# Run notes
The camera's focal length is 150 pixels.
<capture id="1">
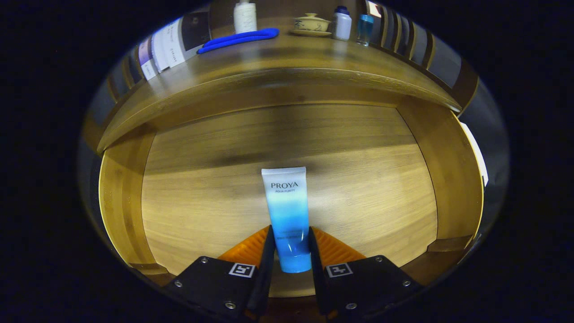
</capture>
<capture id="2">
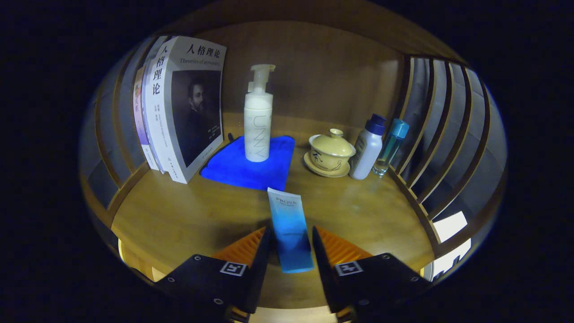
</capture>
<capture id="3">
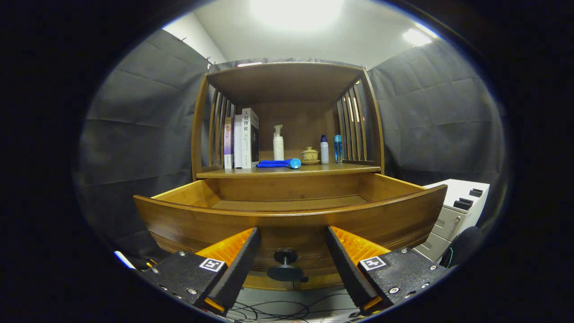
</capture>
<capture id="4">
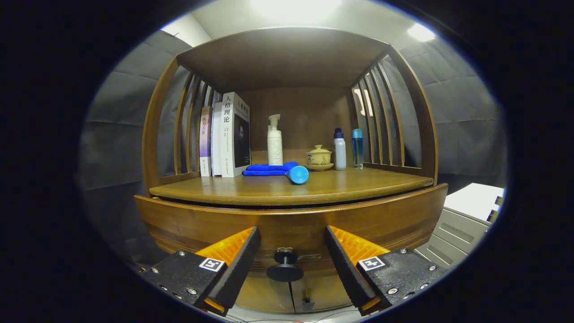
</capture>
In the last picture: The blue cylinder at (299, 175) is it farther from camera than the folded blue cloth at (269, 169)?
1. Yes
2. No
2
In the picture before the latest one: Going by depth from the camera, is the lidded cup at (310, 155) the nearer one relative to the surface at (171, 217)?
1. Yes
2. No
2
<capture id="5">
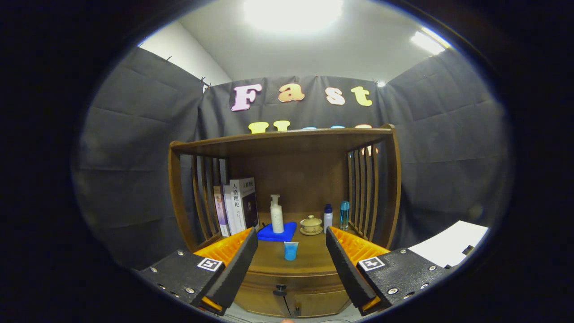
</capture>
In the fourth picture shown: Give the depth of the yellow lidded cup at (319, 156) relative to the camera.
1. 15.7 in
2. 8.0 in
1
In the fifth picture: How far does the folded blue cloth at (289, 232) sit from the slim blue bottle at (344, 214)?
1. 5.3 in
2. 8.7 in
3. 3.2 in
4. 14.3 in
2
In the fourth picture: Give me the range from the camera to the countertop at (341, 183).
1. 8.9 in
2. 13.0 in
1
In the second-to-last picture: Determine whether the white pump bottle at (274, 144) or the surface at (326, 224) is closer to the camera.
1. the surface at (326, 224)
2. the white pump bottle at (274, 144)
1
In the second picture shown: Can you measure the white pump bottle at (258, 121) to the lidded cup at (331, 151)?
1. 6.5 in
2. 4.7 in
2
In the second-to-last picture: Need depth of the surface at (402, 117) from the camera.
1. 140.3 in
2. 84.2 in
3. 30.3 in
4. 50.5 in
3
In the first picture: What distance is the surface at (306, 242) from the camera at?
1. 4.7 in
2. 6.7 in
1
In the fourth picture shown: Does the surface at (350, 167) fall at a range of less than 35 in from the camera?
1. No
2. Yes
2
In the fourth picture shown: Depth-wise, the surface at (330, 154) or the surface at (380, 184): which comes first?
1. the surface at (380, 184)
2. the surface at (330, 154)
1
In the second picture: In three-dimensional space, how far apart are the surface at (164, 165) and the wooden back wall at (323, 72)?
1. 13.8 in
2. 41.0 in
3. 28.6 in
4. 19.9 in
1
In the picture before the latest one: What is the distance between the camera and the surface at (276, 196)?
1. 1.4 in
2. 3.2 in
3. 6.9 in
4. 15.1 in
3
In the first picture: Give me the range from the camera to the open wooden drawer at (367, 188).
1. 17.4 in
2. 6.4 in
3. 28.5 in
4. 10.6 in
2
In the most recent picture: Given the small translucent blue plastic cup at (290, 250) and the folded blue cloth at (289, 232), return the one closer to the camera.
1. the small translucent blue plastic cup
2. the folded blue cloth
1
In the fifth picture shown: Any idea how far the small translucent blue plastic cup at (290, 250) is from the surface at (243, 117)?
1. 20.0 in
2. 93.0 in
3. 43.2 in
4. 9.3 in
3
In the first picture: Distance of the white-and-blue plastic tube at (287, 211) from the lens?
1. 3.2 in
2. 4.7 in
2
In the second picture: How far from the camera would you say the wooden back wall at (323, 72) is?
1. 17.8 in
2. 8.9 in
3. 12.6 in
2
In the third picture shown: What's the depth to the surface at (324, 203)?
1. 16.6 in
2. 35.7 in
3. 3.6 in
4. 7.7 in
1
